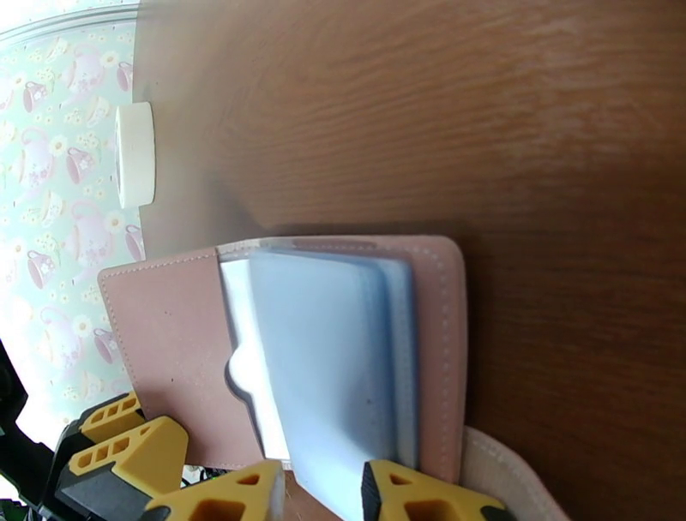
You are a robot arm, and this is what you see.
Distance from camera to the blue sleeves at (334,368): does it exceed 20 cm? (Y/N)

N.

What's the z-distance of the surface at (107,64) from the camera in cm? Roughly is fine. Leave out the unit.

44

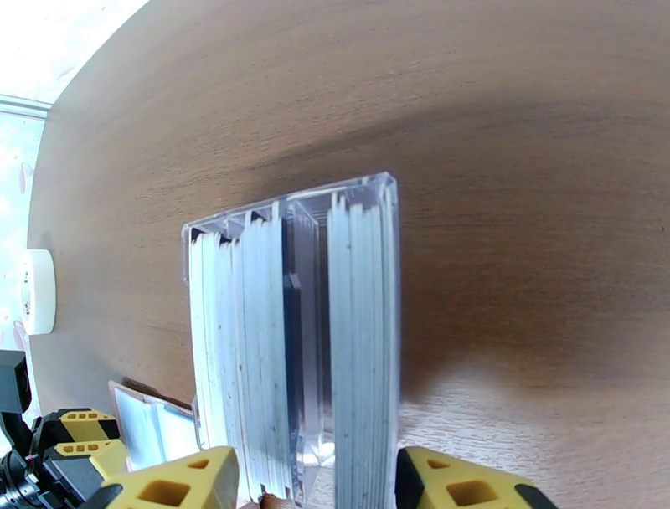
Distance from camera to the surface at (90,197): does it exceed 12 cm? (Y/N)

Y.

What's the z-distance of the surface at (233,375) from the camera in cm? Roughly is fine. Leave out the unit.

10

